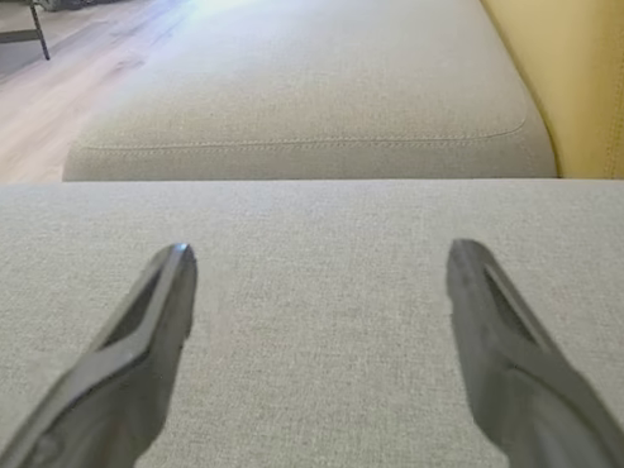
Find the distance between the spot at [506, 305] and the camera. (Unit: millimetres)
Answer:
roughly 91 millimetres
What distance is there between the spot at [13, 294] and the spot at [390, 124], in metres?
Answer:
roughly 0.42 metres
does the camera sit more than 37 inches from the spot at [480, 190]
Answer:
no
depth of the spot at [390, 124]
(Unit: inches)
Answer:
roughly 26 inches
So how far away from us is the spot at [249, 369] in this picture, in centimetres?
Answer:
roughly 31 centimetres
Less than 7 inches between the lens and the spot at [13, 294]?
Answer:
no
